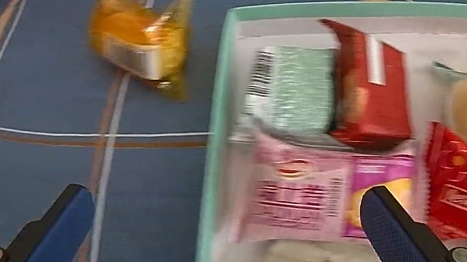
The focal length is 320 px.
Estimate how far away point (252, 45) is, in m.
0.237
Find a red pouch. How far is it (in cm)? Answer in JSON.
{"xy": [371, 95], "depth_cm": 16.1}
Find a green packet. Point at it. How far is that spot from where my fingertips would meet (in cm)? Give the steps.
Where the fingertips would meet: at (226, 180), depth ≈ 12.9 cm
Green packet: at (289, 95), depth ≈ 18.1 cm
Forward = object depth − fingertip depth = 18.1 − 12.9 = 5.2 cm
Right of the fingertips ≈ 3.6 cm
Down from the fingertips ≈ -3.5 cm
Total distance = √(forward² + right² + down²) = √(5.2² + 3.6² + (-3.5)²) = 7.2 cm
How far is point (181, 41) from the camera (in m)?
0.216
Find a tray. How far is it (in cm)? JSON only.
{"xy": [461, 36], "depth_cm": 20.4}
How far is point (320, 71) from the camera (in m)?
0.185
